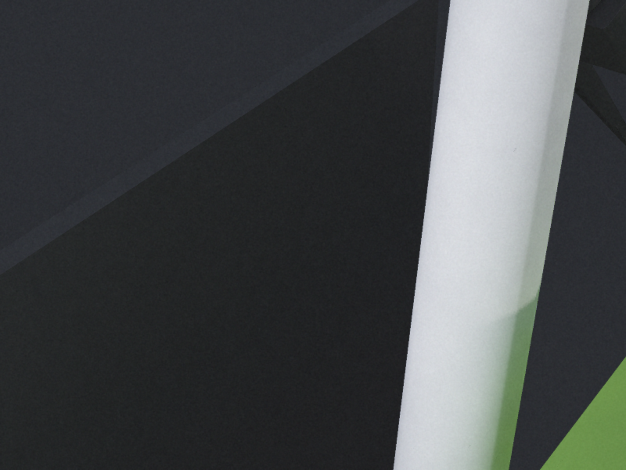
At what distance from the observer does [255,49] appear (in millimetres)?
2866

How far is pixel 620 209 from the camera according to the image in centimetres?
241.9

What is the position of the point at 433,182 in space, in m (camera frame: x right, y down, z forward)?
(0.045, -0.020, 0.529)

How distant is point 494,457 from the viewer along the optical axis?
573mm

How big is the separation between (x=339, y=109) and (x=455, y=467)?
0.666m

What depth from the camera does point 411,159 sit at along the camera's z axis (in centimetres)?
134.9

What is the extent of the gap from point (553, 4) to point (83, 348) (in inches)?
24.90

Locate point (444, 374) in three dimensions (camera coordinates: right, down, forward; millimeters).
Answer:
(52, 55, 552)

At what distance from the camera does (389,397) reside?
1.515 metres

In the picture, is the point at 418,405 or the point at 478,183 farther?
the point at 418,405

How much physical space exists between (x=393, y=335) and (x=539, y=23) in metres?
1.003

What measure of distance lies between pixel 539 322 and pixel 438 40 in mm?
907

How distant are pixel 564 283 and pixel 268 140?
1.216 metres

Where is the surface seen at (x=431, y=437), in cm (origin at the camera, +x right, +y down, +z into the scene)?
(4.8, 8.2, 56.8)

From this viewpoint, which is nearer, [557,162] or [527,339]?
[557,162]

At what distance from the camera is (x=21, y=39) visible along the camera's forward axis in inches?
114.13

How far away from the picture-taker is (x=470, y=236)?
520mm

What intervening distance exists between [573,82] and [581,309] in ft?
5.704

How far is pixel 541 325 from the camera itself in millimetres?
2171

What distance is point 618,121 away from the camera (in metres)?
1.015
